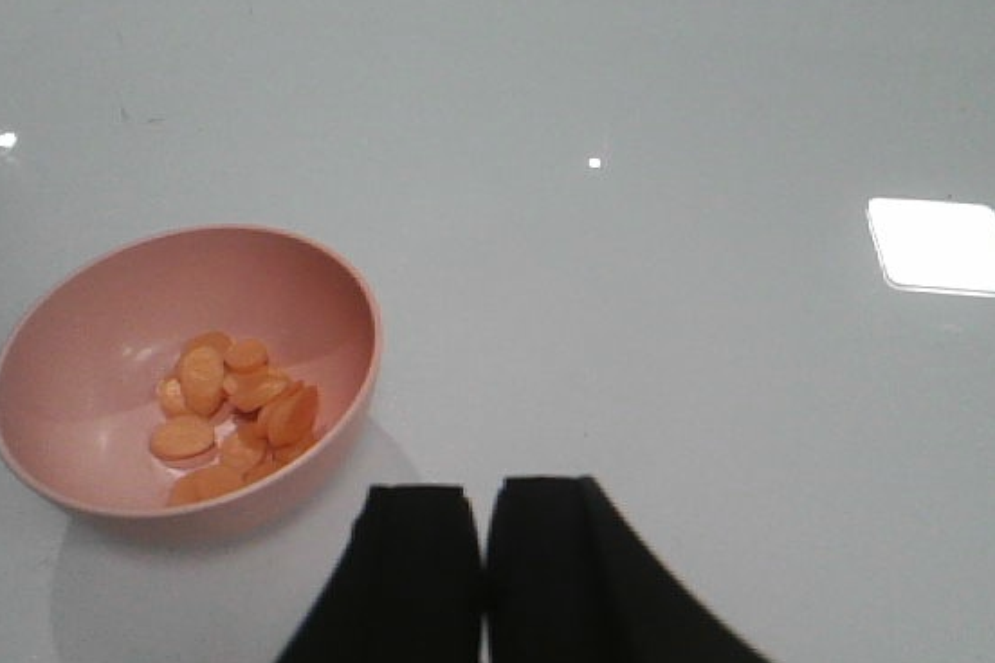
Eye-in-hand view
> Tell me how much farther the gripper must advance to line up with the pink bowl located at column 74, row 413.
It's 8in.
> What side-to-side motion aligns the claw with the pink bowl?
My estimate is 6in left.
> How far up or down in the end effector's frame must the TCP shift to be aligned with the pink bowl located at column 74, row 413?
Go 3in down.
